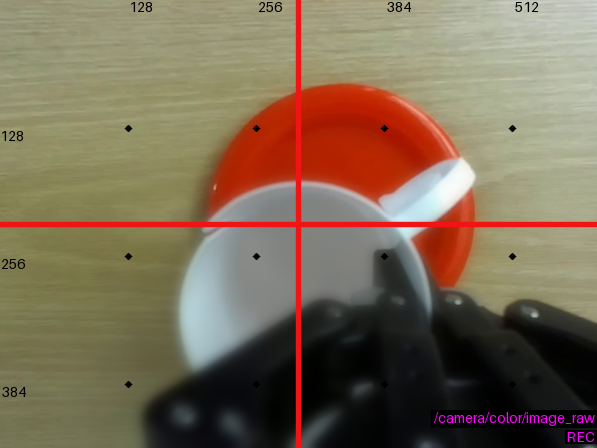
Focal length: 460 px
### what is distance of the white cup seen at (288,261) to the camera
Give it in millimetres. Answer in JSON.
{"value_mm": 199}

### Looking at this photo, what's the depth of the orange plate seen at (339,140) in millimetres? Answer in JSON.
{"value_mm": 238}

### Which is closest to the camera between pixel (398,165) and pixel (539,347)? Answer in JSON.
{"value": "pixel (539,347)"}

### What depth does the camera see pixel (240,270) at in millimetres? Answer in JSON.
{"value_mm": 197}

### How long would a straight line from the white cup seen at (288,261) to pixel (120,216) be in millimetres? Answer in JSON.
{"value_mm": 100}

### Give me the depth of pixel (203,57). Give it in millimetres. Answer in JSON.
{"value_mm": 241}

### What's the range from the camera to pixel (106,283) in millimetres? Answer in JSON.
{"value_mm": 243}

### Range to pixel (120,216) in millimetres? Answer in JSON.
{"value_mm": 243}

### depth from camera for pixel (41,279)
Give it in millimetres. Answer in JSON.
{"value_mm": 244}

